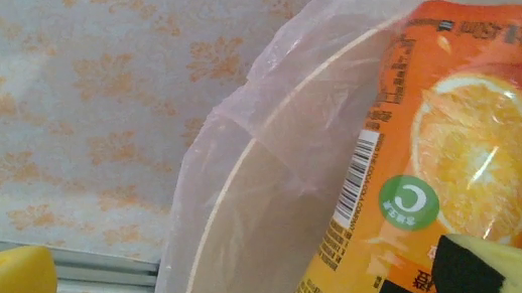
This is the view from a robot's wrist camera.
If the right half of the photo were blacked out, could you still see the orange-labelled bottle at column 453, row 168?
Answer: no
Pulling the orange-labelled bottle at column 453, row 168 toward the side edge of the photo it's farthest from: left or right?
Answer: left
